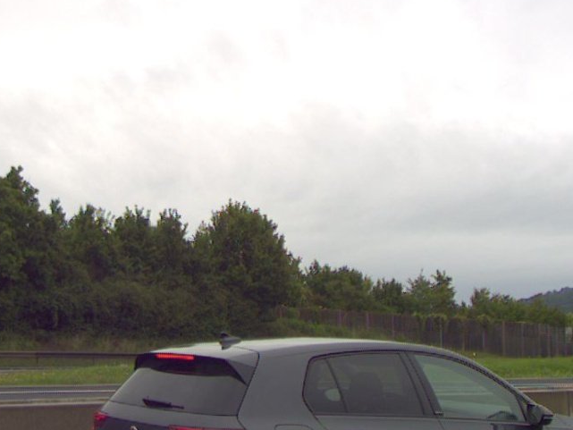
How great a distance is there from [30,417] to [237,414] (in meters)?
1.11

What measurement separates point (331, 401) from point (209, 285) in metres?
59.5

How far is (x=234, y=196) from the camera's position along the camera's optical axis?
69814mm

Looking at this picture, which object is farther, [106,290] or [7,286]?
[106,290]

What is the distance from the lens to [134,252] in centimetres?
6159

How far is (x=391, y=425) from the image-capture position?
539 cm

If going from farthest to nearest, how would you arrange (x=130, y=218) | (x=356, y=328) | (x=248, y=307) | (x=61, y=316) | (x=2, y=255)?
(x=356, y=328) > (x=248, y=307) > (x=130, y=218) > (x=61, y=316) > (x=2, y=255)

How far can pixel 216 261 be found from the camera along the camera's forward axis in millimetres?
69257

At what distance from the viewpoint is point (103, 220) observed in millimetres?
60106

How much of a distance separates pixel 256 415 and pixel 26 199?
51449mm

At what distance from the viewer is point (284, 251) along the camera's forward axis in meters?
71.3

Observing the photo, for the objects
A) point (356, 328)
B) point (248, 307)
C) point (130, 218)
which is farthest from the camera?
point (356, 328)

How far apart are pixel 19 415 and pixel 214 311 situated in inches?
2367

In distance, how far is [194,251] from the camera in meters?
65.0

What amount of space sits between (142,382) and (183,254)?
60.1 meters

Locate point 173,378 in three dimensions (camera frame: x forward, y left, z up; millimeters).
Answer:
(4582, 592, -821)

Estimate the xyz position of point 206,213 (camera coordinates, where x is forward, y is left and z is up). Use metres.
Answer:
(69.04, 6.26, 0.20)

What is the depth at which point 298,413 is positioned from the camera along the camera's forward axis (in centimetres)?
494

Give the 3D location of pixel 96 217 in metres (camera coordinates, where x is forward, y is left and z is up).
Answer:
(60.24, 13.08, -0.03)

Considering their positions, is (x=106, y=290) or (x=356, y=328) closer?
(x=106, y=290)

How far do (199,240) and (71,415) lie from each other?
6253 centimetres

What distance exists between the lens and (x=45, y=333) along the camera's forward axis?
51.8 m
